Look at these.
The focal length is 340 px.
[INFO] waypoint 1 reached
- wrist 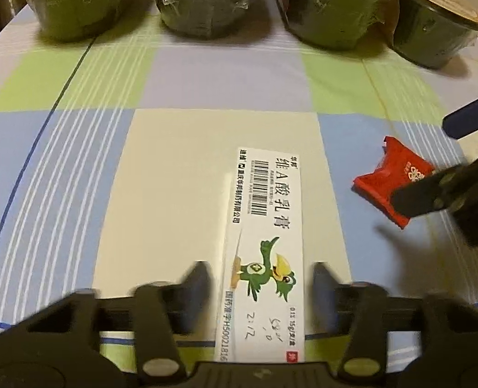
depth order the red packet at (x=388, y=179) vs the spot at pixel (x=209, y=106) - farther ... spot at pixel (x=209, y=106)
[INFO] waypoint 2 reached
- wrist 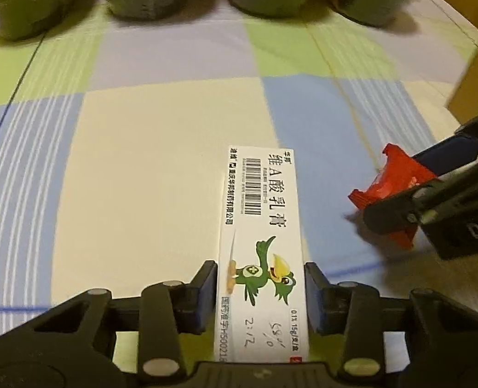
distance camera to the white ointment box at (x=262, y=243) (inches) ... 6.3
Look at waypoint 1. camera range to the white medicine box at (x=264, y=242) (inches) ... 7.7
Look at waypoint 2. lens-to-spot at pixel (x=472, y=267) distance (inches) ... 7.4
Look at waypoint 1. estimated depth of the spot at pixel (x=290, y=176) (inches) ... 8.9
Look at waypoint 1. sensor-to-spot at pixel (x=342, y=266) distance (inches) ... 7.5
